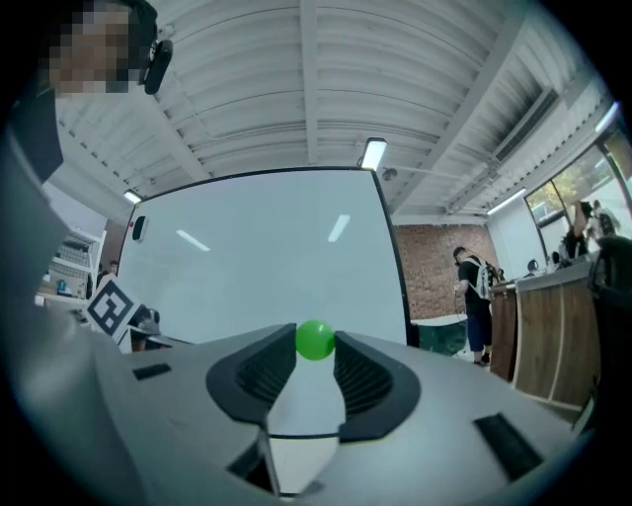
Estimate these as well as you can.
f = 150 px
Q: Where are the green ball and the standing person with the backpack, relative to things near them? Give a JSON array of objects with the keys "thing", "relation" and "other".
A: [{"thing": "green ball", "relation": "between", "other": "gripper fingers"}, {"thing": "person with the backpack", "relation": "next to", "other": "wooden counter"}]
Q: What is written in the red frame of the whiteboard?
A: The whiteboard's frame is black, not red, and there is no visible writing on it.
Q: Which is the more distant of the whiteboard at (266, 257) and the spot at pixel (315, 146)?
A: The spot at pixel (315, 146).
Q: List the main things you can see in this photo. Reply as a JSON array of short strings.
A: ["gripper fingers", "green ball", "whiteboard", "black-and-white square marker", "ceiling lights", "brick wall", "person with a backpack", "wooden counter", "windows", "shelves"]
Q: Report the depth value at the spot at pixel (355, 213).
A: 48cm.
